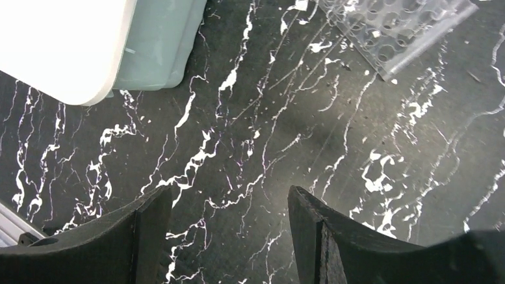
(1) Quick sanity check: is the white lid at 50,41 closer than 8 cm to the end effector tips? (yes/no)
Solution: no
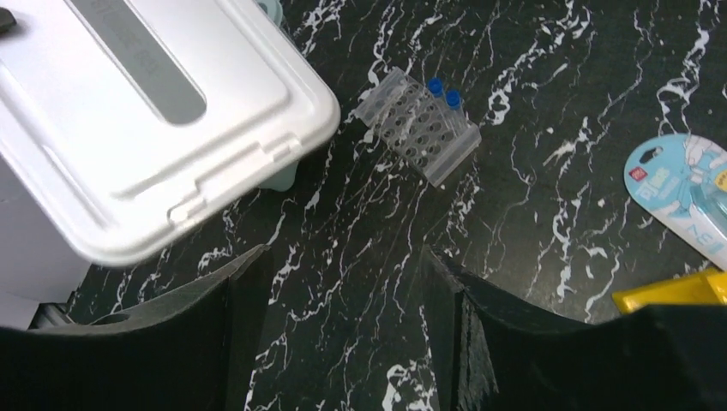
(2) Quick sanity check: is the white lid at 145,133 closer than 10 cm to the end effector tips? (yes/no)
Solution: no
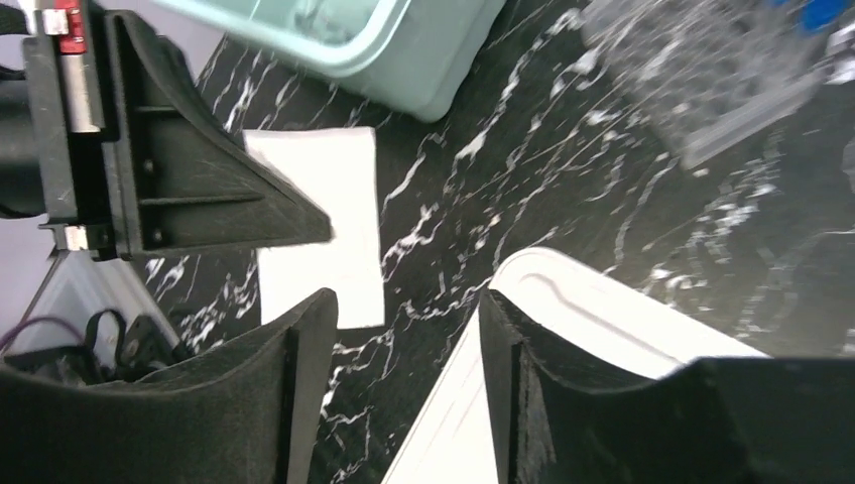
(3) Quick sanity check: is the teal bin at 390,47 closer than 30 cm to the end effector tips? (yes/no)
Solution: yes
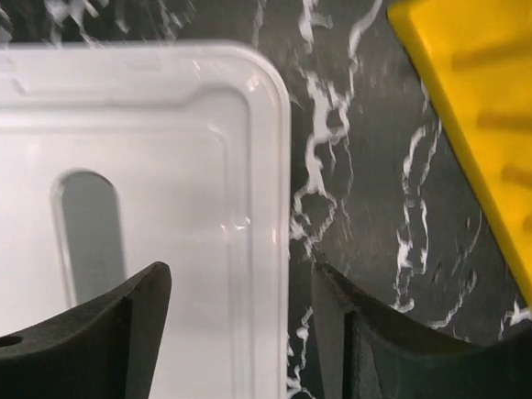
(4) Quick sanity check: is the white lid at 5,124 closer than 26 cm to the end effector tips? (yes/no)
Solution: yes
